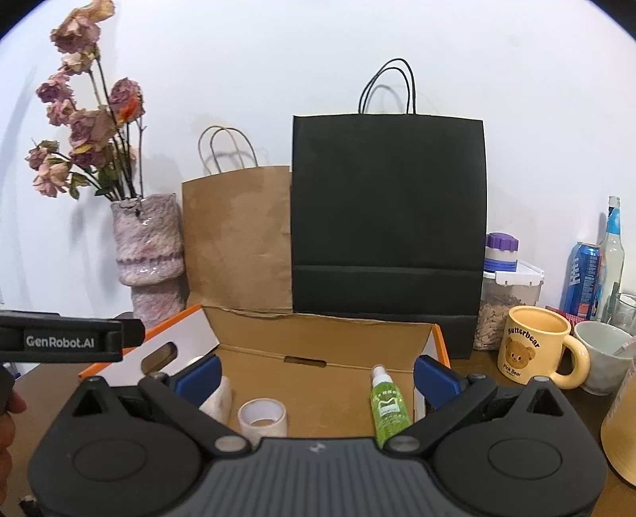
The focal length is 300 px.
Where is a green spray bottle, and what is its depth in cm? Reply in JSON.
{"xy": [389, 410], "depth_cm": 24.7}
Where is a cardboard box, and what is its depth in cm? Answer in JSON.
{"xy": [312, 363], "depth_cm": 38.7}
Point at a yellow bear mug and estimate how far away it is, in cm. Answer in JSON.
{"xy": [535, 333], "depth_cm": 27.8}
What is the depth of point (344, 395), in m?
0.319
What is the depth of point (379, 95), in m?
0.403
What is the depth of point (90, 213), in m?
0.561
